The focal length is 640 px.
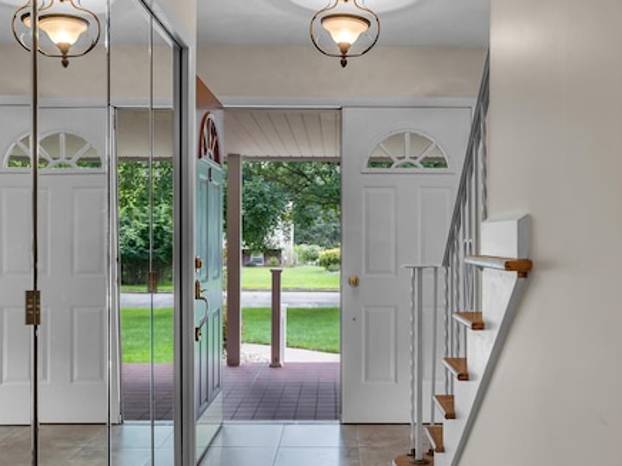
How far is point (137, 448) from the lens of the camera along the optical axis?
226cm

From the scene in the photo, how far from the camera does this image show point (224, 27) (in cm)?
408

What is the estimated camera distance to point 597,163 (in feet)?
3.79

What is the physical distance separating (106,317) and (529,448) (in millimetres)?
1247

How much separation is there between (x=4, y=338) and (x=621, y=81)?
1292 millimetres

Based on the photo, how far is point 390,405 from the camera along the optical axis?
4391 mm

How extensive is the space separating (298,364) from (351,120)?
339 centimetres

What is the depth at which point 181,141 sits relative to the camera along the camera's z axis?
2.91 meters

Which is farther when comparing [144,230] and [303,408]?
[303,408]

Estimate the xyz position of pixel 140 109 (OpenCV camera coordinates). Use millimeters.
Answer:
(-596, -434, 2300)

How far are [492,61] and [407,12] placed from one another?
6.11 ft

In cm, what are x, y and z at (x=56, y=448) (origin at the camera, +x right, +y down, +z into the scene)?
(-63, 54, 162)

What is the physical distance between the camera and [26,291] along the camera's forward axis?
1.47 metres

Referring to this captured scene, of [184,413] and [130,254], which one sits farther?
[184,413]

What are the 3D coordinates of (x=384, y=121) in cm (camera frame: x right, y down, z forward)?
(51, -77, 446)

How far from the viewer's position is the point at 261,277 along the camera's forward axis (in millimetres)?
14156

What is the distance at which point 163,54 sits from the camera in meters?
2.66

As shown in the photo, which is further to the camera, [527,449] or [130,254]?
[130,254]

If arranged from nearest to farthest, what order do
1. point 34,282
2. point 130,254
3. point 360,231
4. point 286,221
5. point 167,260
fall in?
point 34,282 → point 130,254 → point 167,260 → point 360,231 → point 286,221

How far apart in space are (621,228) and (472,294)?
4.94ft

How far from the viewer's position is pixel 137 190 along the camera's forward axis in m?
2.25

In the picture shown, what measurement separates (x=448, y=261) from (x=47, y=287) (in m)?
1.80

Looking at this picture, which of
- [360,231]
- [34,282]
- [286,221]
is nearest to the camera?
[34,282]
